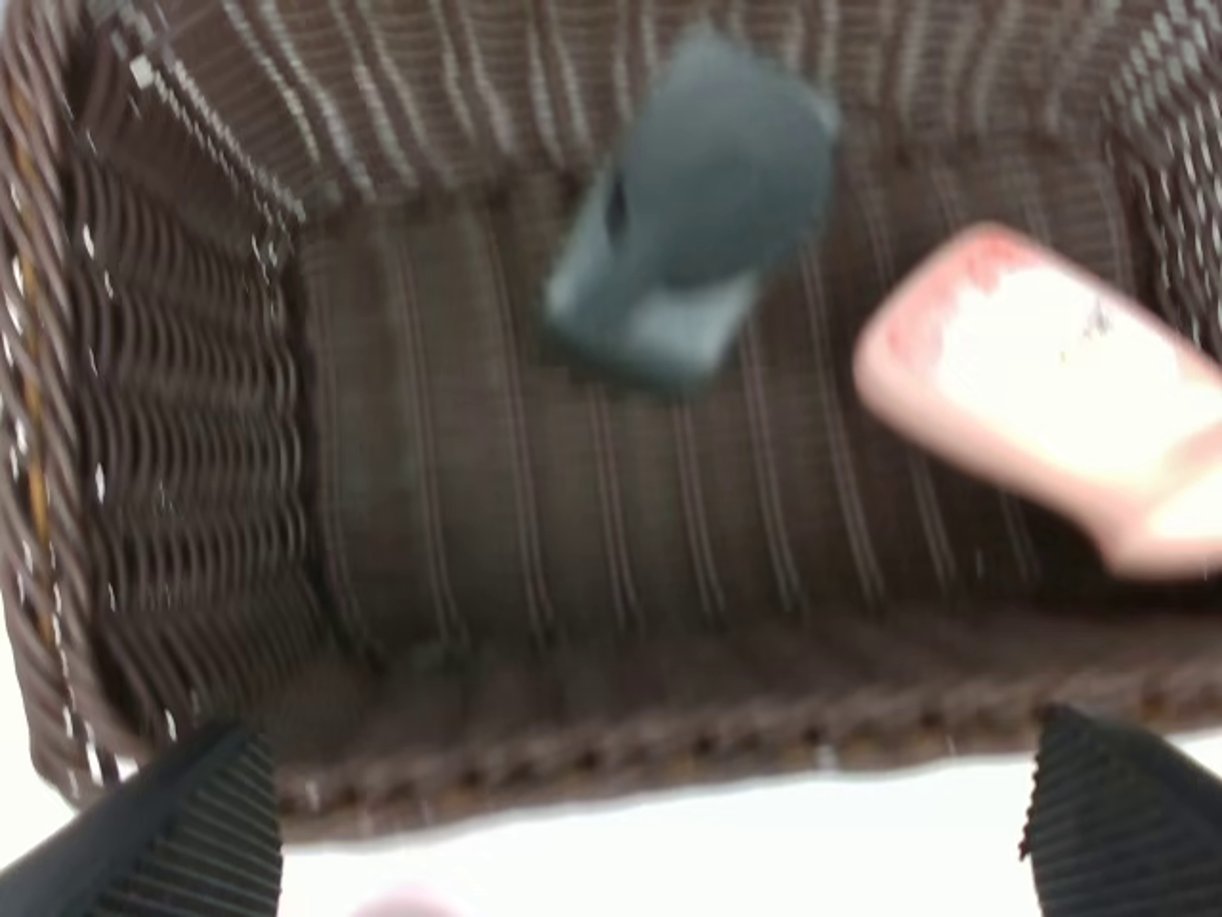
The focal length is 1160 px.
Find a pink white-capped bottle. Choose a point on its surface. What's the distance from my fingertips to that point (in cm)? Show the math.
Where the fingertips would meet: at (652, 748), depth ~ 12.4 cm
Pink white-capped bottle: at (1053, 394), depth ~ 25.8 cm
Ahead = object depth - fingertip depth = 25.8 - 12.4 = 13.4 cm
Right of the fingertips ~ 9.2 cm
Down from the fingertips ~ -4.6 cm
Straight-line distance = sqrt(ahead**2 + right**2 + down**2) = sqrt(13.4**2 + 9.2**2 + (-4.6)**2) = 16.9 cm
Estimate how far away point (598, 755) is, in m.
0.20
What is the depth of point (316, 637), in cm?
28.8
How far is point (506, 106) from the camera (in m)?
0.29
